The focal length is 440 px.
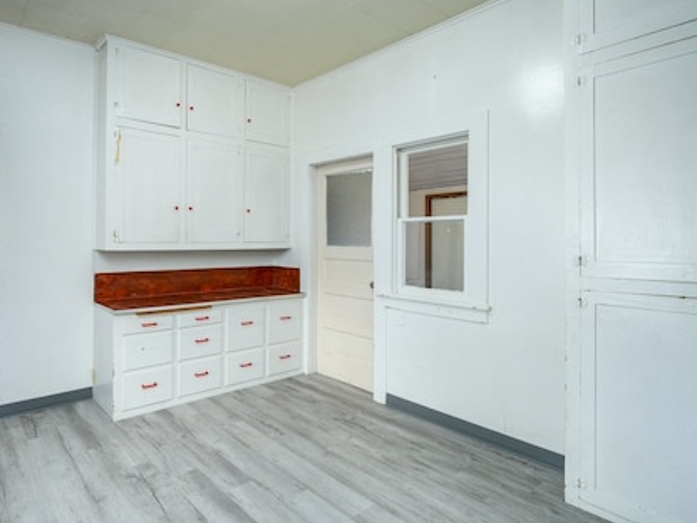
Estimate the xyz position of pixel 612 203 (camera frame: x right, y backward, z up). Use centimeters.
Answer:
(122, -231, 29)

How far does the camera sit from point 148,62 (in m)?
3.29

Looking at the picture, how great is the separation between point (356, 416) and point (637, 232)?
2161 mm

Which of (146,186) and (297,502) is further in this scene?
(146,186)

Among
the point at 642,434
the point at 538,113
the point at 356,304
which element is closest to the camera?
the point at 642,434

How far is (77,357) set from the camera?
131 inches

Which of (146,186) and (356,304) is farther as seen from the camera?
(356,304)

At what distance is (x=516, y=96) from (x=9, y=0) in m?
3.33

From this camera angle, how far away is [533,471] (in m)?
2.81

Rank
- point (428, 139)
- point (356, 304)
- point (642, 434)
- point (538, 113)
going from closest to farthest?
point (642, 434) < point (538, 113) < point (428, 139) < point (356, 304)

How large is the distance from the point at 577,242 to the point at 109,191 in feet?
10.1

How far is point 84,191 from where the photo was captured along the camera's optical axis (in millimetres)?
3274

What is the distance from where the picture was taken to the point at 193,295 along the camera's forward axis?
3.88 metres

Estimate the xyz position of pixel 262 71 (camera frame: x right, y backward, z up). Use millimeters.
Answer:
(-813, -3926, 1763)

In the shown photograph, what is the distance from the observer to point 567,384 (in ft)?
8.23

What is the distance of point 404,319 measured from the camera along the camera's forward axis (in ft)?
11.7

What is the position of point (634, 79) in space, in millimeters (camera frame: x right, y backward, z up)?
(1292, -2223, 850)

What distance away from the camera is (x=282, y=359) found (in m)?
4.19

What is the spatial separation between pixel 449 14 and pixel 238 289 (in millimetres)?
2980

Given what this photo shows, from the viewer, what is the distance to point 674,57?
212 centimetres

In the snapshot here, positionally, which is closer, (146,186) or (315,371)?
(146,186)

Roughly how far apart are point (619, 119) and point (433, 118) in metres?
1.28

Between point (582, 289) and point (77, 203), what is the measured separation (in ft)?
11.3
